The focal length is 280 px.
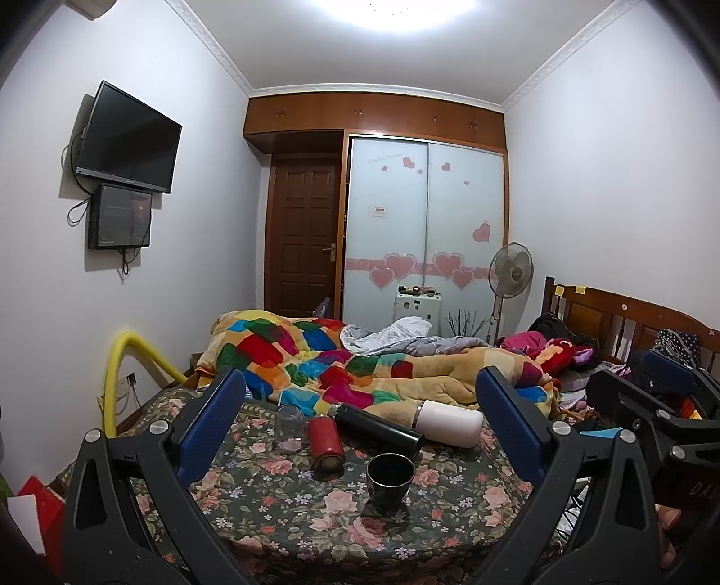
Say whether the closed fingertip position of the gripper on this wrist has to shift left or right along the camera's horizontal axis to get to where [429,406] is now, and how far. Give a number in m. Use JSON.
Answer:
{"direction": "right", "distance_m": 0.141}

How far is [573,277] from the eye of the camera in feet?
4.493

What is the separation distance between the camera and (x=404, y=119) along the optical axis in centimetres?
218.1

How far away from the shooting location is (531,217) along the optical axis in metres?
1.889

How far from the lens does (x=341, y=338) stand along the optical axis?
130.3 cm

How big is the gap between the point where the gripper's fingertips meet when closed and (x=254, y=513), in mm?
402

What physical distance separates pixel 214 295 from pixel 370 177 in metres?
1.684

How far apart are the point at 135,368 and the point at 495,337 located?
2.717 meters

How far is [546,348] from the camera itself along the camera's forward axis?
1.075 metres

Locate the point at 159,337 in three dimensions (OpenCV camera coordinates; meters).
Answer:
(-1.225, 0.288, 1.341)

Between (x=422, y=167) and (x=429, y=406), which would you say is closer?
(x=429, y=406)

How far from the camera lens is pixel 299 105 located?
217.7cm

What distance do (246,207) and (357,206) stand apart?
1189 mm

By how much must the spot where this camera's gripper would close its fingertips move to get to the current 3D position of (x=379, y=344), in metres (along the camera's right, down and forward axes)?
(0.085, 0.213, 1.111)

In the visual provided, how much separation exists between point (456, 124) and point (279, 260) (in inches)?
92.58

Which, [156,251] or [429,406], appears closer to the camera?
[429,406]

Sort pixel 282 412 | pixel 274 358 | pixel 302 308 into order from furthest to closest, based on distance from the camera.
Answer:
pixel 302 308 → pixel 274 358 → pixel 282 412

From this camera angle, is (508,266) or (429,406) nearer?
(429,406)

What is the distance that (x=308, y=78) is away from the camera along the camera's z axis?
198.4 cm

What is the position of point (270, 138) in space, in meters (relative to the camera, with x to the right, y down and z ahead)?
(-0.910, -1.523, 2.389)

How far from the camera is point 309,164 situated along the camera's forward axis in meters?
2.872

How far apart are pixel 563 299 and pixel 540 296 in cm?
37.4

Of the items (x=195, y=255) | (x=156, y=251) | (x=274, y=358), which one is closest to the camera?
(x=274, y=358)

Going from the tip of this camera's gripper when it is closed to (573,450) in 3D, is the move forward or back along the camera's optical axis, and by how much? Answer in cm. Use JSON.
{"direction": "back", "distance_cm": 7.8}

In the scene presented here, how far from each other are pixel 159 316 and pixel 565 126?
2906 millimetres

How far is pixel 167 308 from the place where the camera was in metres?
1.429

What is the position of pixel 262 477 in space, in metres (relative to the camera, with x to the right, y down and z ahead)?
(-0.178, 0.338, 0.391)
